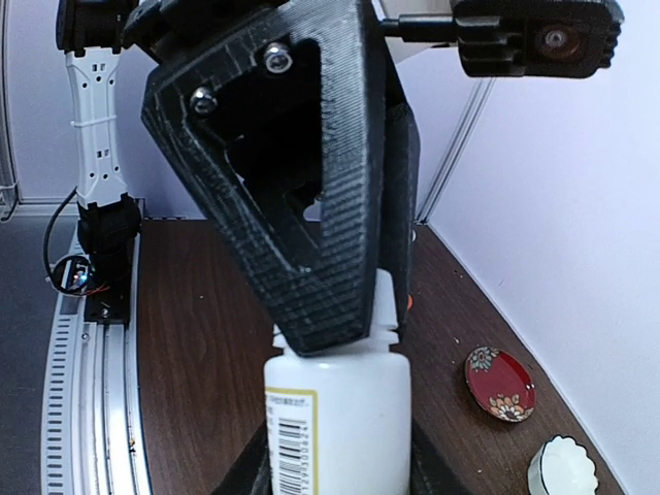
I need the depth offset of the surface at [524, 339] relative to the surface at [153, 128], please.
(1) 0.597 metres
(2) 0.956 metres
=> 1
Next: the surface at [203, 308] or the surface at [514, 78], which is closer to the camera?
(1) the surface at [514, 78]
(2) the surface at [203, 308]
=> 2
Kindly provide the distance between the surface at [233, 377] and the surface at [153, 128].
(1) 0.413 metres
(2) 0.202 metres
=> 1
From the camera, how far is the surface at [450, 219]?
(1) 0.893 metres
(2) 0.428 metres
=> 1
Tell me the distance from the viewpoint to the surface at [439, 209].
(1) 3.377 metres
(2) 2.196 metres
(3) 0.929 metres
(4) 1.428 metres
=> 3
